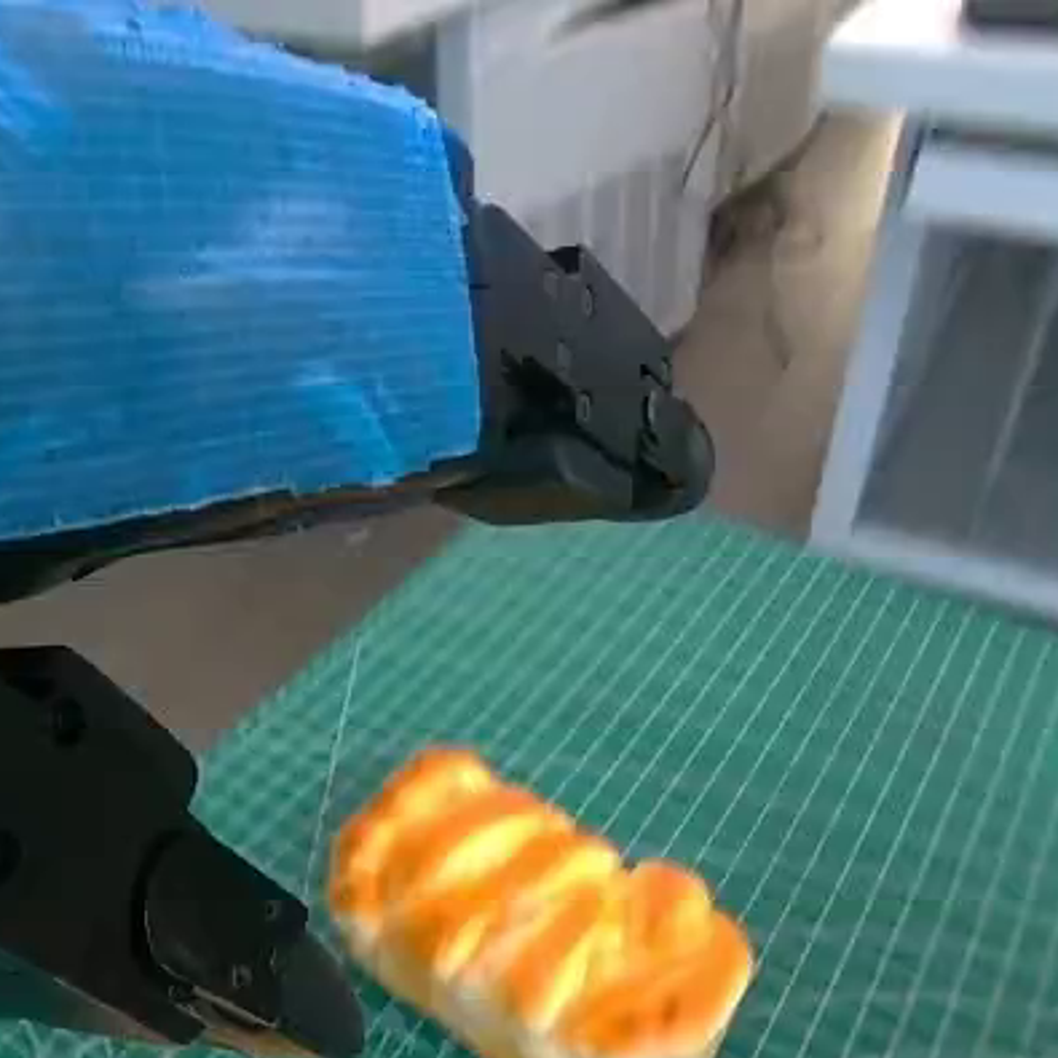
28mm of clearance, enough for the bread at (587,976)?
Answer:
No.
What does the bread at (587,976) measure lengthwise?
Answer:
104mm.
